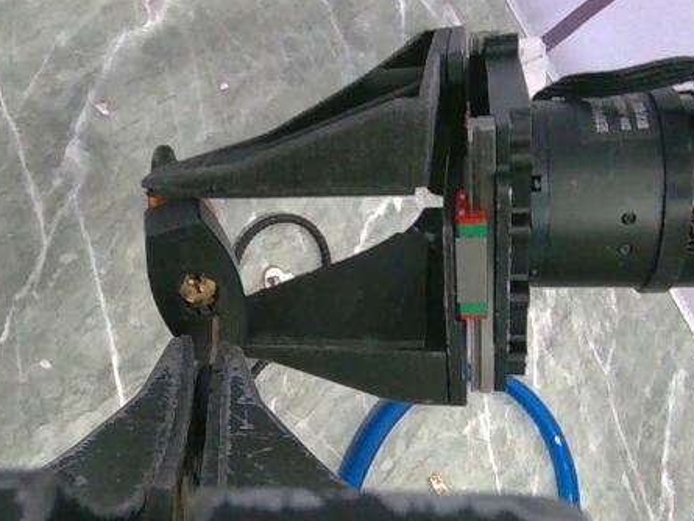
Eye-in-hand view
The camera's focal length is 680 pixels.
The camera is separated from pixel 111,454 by 8.0 centimeters.
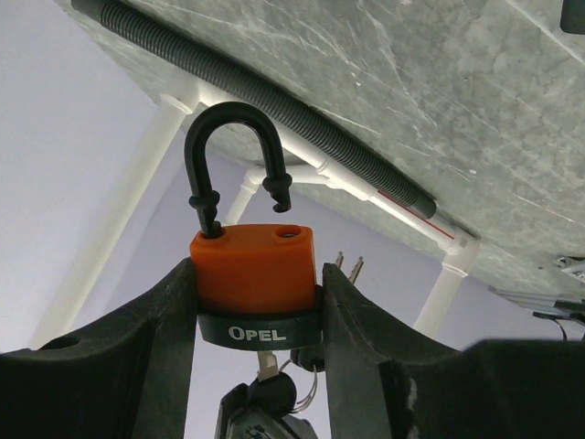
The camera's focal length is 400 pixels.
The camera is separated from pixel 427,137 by 30.1 centimeters.
